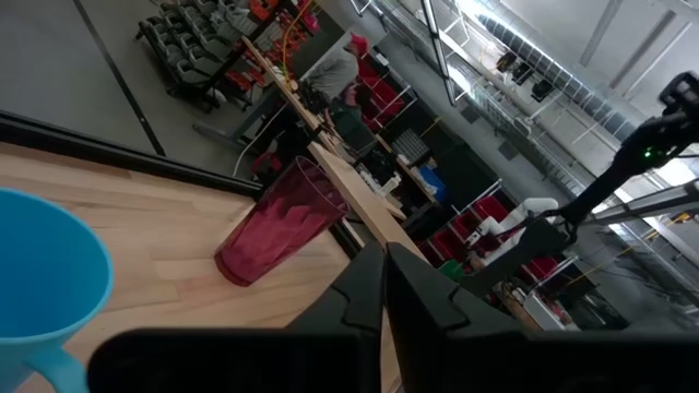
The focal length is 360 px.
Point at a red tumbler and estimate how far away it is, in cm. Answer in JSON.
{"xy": [301, 205], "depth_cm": 39.2}
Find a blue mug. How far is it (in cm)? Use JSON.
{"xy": [57, 274], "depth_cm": 19.7}
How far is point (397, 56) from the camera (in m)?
5.079
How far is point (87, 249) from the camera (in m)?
0.196
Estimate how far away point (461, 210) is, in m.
4.406
